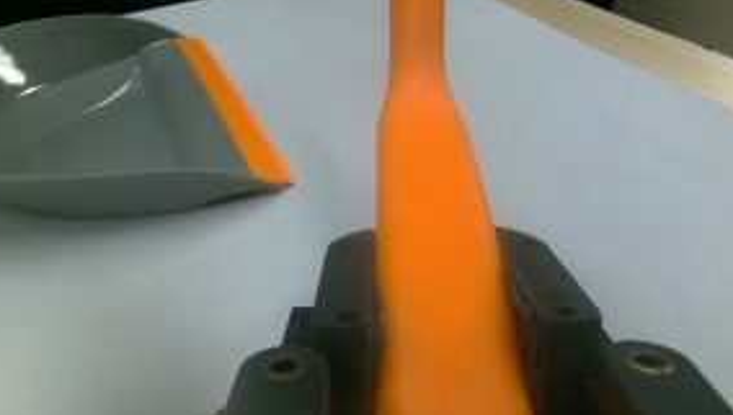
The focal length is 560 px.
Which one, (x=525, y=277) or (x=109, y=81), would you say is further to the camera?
(x=109, y=81)

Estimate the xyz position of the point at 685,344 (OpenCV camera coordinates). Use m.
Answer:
(0.094, 0.040, 0.160)

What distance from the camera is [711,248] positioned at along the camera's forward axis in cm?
19.2

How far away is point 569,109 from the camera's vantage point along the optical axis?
10.84 inches

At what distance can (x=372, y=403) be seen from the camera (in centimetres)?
7.6

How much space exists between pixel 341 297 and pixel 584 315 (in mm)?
34

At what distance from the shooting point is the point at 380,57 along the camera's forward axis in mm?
334

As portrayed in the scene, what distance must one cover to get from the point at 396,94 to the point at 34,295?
0.150 metres

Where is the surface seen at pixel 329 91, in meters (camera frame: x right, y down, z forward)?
(-0.020, -0.061, 0.303)

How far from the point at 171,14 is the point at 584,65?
0.283 meters

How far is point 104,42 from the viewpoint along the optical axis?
336mm

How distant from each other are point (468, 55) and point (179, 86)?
0.162 meters

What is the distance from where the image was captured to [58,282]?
7.73 inches

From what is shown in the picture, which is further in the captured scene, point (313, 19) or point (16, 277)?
point (313, 19)

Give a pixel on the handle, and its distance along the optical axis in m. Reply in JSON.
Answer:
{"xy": [442, 323], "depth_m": 0.082}

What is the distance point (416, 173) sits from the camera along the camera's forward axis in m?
0.101

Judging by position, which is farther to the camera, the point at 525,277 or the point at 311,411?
the point at 525,277

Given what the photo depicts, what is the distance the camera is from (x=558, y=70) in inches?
12.21
